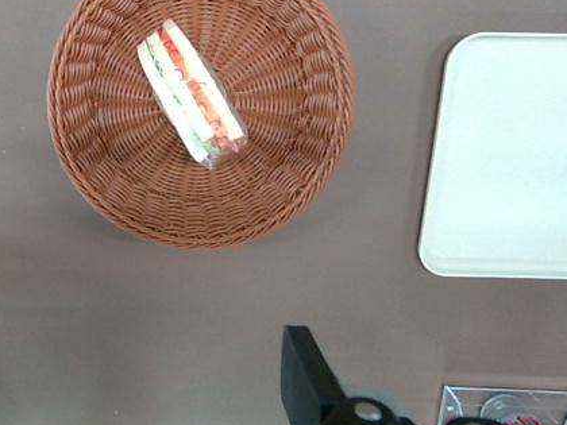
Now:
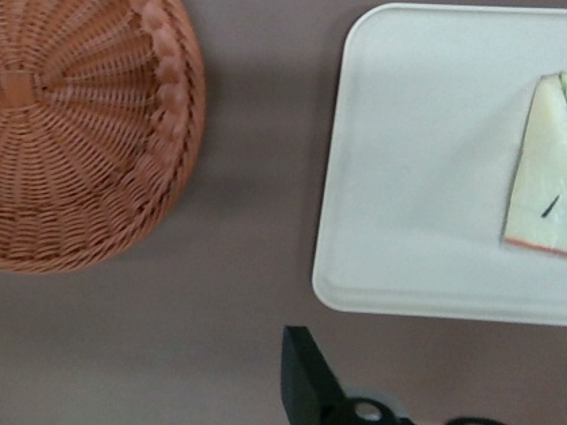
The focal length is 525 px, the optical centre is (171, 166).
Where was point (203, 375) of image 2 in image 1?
[324, 343]
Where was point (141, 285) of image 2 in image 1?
[276, 264]
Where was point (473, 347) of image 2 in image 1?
[548, 306]
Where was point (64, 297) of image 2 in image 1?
[210, 278]
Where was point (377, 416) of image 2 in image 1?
on the gripper
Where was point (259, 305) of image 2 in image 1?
[374, 277]
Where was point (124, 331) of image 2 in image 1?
[260, 306]
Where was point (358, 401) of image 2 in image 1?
on the gripper
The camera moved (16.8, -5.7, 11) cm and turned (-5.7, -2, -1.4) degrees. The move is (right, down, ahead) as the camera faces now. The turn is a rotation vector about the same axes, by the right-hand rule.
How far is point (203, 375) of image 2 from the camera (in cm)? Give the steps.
In image 1: (324, 343)
Lens distortion: small
With the camera's turn undone = (324, 343) rotated by (5.7, 2, 1.4) degrees = (336, 292)
Parallax in x = 336 - 203 = 133 px
Pixels from centre = 336 - 171 = 165 px
Depth = (focal length * move right - pixels from centre * move ahead) / parallax = (525 * 16.8 - 165 * 11) / 133 = (8820 - 1815) / 133 = 7005 / 133 = 52.7 cm
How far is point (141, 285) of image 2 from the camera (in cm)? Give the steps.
In image 1: (276, 264)
Lens distortion: small
With the camera's turn undone = (276, 264) rotated by (5.7, 2, 1.4) degrees = (292, 214)
Parallax in x = 292 - 141 = 151 px
Pixels from centre = 292 - 171 = 121 px
Depth = (focal length * move right - pixels from centre * move ahead) / parallax = (525 * 16.8 - 121 * 11) / 151 = (8820 - 1331) / 151 = 7489 / 151 = 49.6 cm
